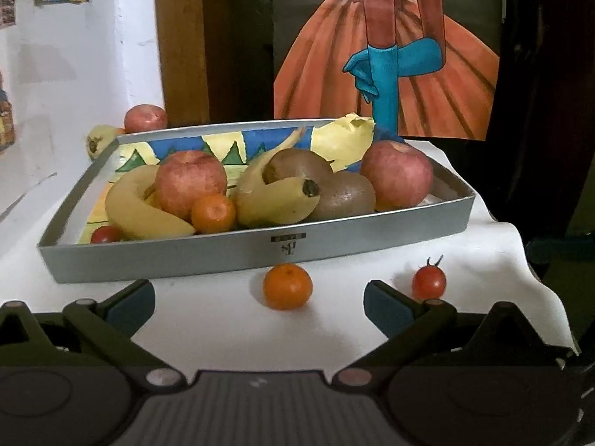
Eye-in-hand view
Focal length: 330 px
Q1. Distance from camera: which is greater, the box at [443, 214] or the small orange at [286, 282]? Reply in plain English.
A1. Ranking the box at [443, 214] and the small orange at [286, 282] by depth, the farther comes out as the box.

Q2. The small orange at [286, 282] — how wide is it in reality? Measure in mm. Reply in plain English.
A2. The small orange at [286, 282] is roughly 30 mm across.

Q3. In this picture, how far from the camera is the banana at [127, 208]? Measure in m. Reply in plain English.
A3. The estimated depth of the banana at [127, 208] from the camera is 0.256 m.

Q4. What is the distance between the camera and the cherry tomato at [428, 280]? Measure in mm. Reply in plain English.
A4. From the lens, the cherry tomato at [428, 280] is about 190 mm away.

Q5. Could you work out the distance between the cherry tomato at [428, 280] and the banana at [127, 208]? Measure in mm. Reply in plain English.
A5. The cherry tomato at [428, 280] and the banana at [127, 208] sit about 235 mm from each other.

